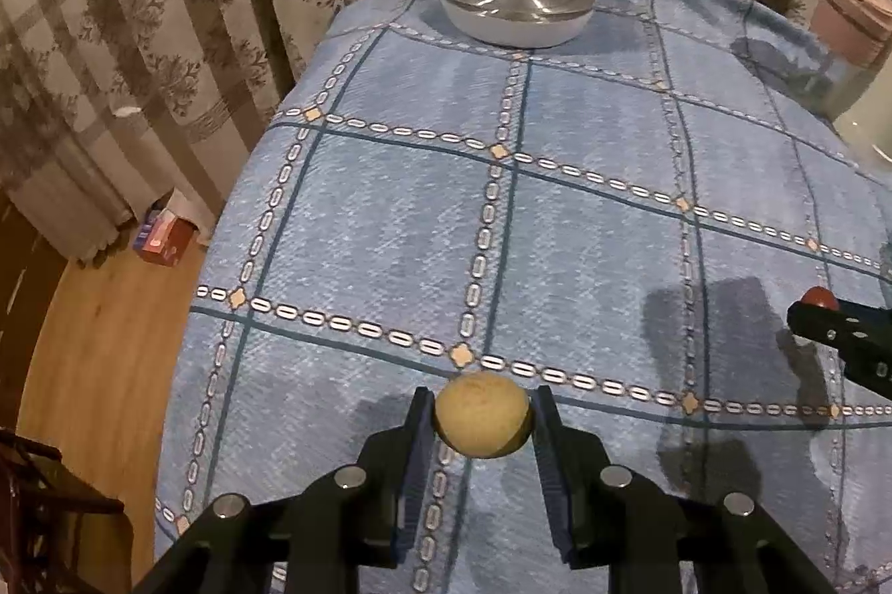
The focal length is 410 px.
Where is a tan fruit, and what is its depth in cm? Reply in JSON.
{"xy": [482, 416], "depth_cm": 11.4}
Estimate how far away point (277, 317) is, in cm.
19.8
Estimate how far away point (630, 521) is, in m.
0.07
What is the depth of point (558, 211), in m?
0.24
